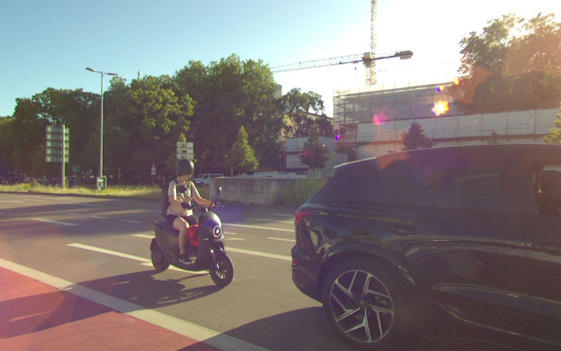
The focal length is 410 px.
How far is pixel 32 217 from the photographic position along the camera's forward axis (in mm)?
14266

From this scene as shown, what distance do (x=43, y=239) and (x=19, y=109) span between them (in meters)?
82.7

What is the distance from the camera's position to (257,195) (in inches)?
669

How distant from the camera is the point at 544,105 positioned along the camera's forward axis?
161ft

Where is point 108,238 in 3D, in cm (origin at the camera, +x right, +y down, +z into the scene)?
(-410, 145, 951)

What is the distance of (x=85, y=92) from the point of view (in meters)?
77.2

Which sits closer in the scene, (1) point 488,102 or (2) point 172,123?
(1) point 488,102

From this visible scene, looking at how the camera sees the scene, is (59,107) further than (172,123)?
Yes

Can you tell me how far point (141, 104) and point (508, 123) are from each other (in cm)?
5509

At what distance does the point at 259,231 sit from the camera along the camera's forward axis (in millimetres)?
10238

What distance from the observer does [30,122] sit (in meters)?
76.9

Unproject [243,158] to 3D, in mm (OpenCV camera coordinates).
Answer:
(-3686, -1703, 40308)

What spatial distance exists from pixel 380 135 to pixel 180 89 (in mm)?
35822

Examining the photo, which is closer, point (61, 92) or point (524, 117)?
point (524, 117)

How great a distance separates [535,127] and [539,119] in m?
1.07

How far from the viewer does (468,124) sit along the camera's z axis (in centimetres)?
4693

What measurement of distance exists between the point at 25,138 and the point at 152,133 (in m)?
32.2

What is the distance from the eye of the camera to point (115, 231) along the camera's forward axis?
1043 centimetres

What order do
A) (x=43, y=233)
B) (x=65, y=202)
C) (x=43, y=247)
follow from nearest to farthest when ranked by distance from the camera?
(x=43, y=247), (x=43, y=233), (x=65, y=202)

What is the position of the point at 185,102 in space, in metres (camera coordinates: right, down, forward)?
(-15.81, -11.85, 66.89)

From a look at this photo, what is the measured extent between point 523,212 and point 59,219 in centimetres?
1414

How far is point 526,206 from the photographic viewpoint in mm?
2724

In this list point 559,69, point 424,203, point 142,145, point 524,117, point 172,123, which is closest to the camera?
point 424,203
